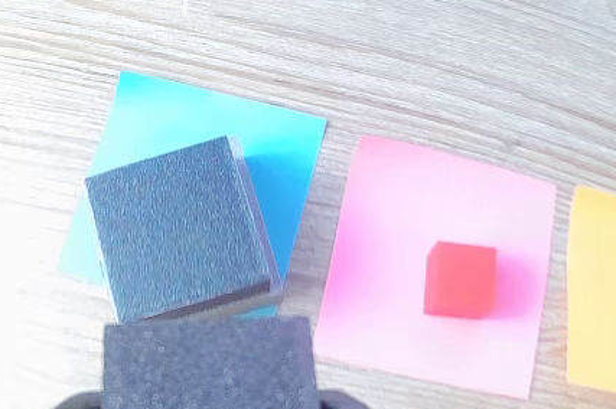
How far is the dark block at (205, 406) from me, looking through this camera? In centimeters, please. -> 11.0cm
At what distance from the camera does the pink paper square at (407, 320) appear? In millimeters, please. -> 301mm
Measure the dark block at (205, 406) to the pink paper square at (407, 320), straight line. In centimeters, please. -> 21.9cm
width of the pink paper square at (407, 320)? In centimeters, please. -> 13.0cm
